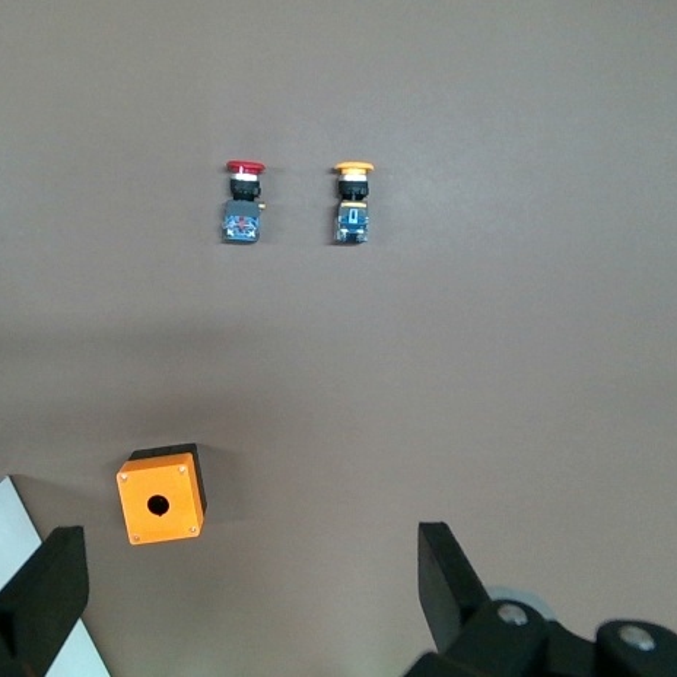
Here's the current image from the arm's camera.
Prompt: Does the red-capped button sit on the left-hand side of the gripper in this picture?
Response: Yes

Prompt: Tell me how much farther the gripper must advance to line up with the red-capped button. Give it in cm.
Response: 40.8 cm

